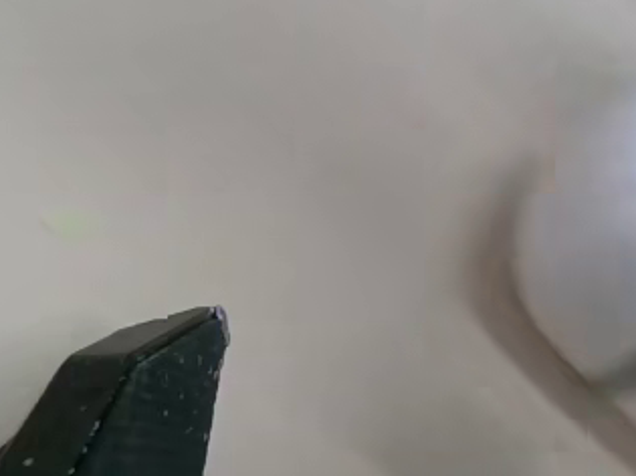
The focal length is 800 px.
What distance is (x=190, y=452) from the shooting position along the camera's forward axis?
8.6 centimetres

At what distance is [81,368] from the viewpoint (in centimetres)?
7.5

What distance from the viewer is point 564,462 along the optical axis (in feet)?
0.41

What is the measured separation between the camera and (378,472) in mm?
113

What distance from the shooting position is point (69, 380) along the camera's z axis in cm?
7.3

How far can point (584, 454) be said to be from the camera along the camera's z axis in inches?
5.00

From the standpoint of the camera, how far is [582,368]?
13.3cm

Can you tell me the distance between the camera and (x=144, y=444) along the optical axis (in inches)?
2.98

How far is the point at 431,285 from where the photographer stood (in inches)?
5.35
